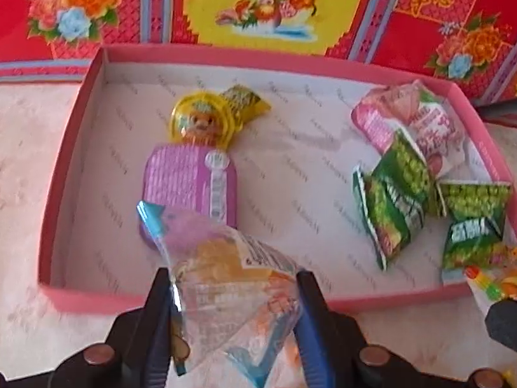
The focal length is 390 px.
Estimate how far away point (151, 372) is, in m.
0.077
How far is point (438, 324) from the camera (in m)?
0.185
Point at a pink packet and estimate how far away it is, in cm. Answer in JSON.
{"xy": [196, 178], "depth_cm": 19.6}
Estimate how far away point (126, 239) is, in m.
0.192
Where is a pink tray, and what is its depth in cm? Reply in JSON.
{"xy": [296, 158], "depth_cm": 24.2}
